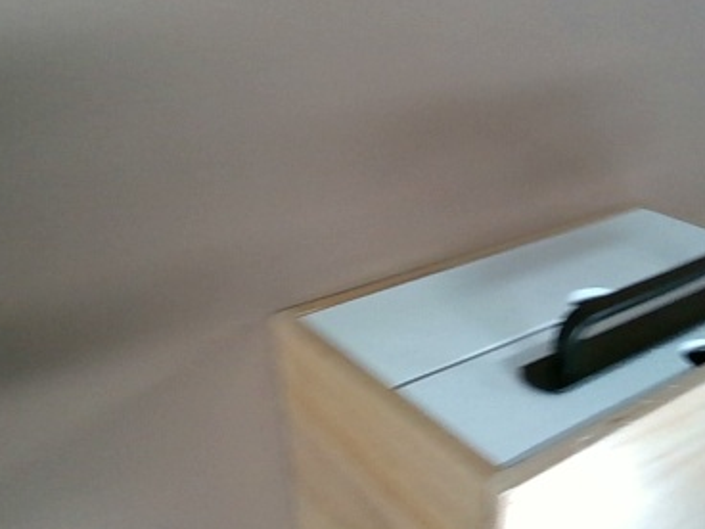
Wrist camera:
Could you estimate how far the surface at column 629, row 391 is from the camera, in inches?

15 in.

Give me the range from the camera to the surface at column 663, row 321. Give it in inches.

That's 16 in.

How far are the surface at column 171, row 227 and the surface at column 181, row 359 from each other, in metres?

It's about 0.08 m.

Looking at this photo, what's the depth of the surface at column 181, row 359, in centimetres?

43 cm or so.

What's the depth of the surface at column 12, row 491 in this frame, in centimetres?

Estimated at 40 cm.

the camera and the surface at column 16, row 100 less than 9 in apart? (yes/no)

No

